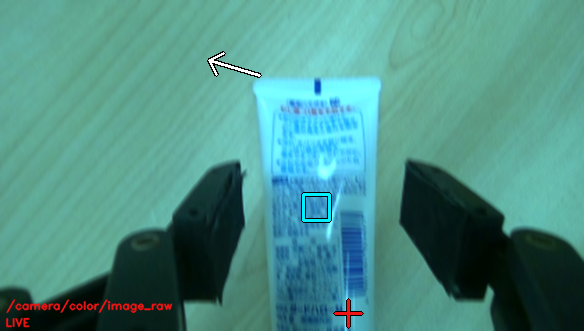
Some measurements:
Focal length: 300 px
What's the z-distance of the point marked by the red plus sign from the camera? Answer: 11.0 centimeters
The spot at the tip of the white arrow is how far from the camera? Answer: 15.6 centimeters
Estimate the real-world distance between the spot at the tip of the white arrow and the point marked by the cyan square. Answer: 9.5 centimeters
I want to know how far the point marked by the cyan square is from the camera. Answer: 12.2 centimeters
